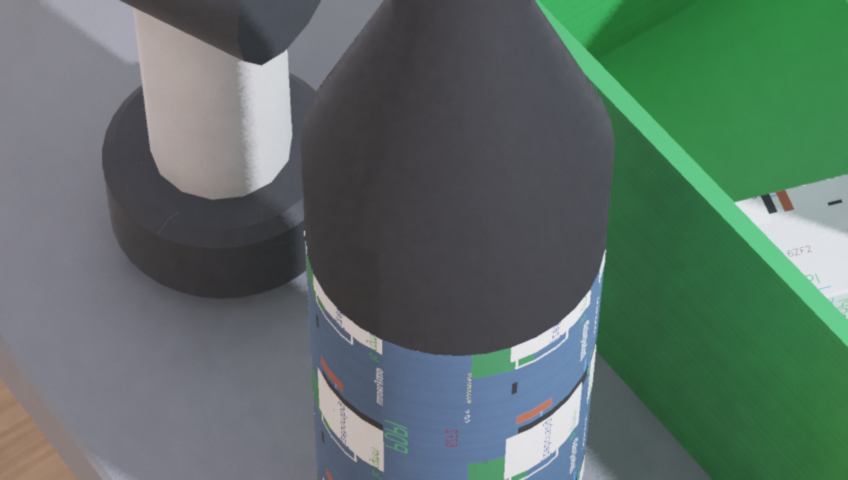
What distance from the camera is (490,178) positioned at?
635 millimetres

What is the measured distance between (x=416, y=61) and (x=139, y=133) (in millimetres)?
255

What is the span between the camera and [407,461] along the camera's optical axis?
72.0 centimetres

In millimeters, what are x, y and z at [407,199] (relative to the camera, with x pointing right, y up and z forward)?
(-4, 9, 639)

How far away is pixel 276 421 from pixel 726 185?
16.7 cm

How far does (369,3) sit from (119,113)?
11.2 cm

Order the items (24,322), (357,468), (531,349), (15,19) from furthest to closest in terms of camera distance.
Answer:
(15,19) > (24,322) > (357,468) > (531,349)

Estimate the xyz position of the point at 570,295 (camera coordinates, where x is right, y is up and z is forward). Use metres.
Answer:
(0.036, -0.014, 0.677)

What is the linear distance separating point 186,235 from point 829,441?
0.211 metres

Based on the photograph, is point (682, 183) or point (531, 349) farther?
point (682, 183)

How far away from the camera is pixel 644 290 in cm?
80.4

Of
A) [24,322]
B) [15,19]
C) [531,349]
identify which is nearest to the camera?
[531,349]

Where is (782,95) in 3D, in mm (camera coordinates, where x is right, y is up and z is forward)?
(118, 48, 911)

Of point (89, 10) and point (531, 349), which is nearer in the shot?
point (531, 349)

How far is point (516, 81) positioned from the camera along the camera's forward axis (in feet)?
2.053

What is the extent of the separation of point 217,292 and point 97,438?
6.0 centimetres

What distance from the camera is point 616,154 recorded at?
774mm

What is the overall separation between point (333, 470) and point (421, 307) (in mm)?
108

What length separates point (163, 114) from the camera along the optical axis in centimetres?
82.2

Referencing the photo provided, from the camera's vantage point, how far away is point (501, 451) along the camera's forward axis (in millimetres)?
717

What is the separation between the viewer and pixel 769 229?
837mm

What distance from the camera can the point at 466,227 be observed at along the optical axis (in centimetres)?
64.1

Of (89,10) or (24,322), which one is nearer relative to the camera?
(24,322)
